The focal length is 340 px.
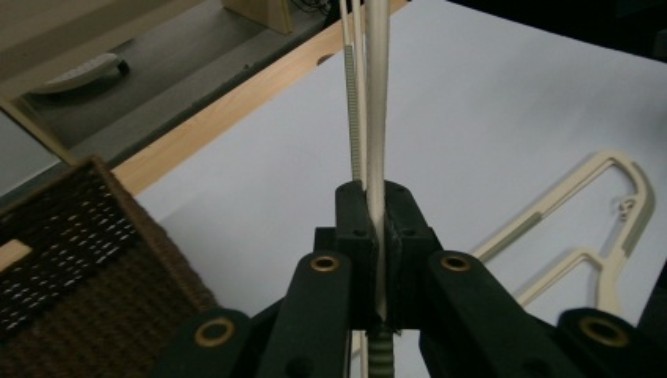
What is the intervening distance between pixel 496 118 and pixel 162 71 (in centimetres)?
169.0

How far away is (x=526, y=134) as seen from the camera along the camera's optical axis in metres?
0.427

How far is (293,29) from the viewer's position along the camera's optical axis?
176.2 cm

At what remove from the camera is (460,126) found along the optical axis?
44.8cm

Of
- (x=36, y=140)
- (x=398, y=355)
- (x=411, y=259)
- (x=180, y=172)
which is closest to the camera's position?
(x=411, y=259)

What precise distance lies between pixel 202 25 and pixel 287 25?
0.538 meters

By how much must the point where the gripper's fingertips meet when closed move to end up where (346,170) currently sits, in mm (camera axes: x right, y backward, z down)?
(6, -312, -30)

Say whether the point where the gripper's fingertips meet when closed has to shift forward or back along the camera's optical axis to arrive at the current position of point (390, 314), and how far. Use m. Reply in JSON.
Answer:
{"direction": "back", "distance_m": 0.029}

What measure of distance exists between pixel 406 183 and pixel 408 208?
0.318 meters

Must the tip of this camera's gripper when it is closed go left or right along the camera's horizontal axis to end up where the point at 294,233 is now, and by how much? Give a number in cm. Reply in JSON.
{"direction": "left", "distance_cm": 5.3}

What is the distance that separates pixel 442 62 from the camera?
53.0cm

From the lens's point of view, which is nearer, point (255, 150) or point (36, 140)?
point (255, 150)

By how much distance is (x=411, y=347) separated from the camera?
0.301 m

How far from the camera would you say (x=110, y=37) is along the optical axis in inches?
49.04

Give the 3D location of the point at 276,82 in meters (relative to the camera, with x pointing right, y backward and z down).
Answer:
(-0.097, -0.570, -0.178)

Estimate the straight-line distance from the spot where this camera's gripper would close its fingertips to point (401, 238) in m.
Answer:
0.035

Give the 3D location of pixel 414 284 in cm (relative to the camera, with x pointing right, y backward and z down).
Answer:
(1.9, -8.0, 2.2)

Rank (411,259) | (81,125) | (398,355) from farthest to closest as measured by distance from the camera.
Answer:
(81,125) → (398,355) → (411,259)

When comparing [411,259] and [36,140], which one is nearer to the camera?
[411,259]

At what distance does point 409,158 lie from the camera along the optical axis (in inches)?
16.76

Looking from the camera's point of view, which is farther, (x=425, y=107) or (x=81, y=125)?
(x=81, y=125)

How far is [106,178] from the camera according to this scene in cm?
29.5

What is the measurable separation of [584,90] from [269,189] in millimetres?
442

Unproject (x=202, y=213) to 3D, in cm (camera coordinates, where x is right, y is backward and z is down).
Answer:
(-15.8, -40.8, 2.9)

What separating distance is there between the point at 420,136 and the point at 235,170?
24.6 cm

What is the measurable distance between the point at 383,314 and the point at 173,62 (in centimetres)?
194.1

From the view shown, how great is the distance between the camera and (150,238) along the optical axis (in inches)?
9.88
